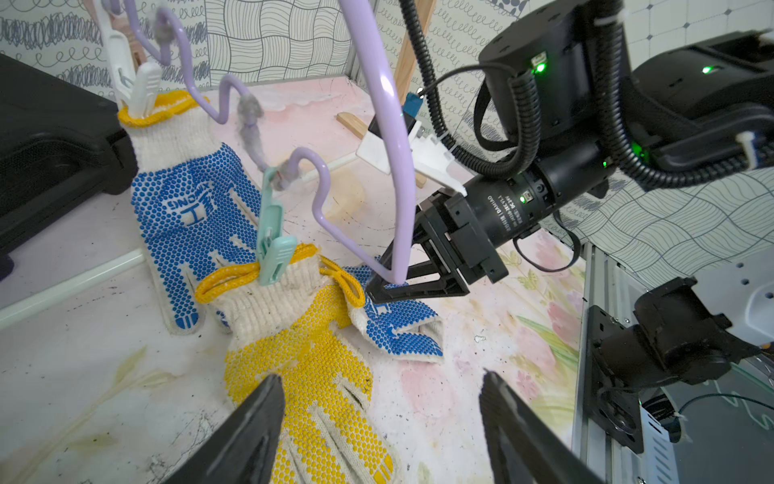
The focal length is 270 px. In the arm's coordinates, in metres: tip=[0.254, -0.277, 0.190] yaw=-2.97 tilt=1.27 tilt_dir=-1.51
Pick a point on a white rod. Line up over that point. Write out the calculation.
White rod: pixel (122, 261)
Where the gripper would land: (311, 464)
Gap right in the image: about -0.190 m
Gap up in the image: about 0.123 m
Image right, in the arm's axes = (cos(yaw), sin(yaw)) = (cos(-2.97), sin(-2.97)) = (-0.985, -0.171)
Image up, in the arm's axes = (-sin(yaw), cos(yaw)) = (0.171, -0.985)
Move = gap right * image right + gap up * image up = -0.190 * (-0.985, -0.171) + 0.123 * (0.171, -0.985) = (0.208, -0.089) m
Goal = tip + move = (0.254, -0.277) + (0.208, -0.089) = (0.462, -0.366) m
Distance to move = sqrt(0.208^2 + (-0.089)^2) = 0.226 m
Lined up before moving (within 0.02 m)? 0.226 >= 0.02, so no
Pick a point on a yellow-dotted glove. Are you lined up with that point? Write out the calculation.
Yellow-dotted glove: pixel (286, 318)
Where the gripper would land: (311, 464)
Gap right in the image: about -0.043 m
Gap up in the image: about 0.081 m
Image right, in the arm's axes = (cos(yaw), sin(yaw)) = (cos(-2.97), sin(-2.97)) = (-0.985, -0.171)
Image up, in the arm's axes = (-sin(yaw), cos(yaw)) = (0.171, -0.985)
Move = gap right * image right + gap up * image up = -0.043 * (-0.985, -0.171) + 0.081 * (0.171, -0.985) = (0.056, -0.072) m
Goal = tip + move = (0.254, -0.277) + (0.056, -0.072) = (0.310, -0.349) m
Distance to move = sqrt(0.056^2 + (-0.072)^2) = 0.091 m
Lined up (within 0.02 m)? 0.091 >= 0.02, so no
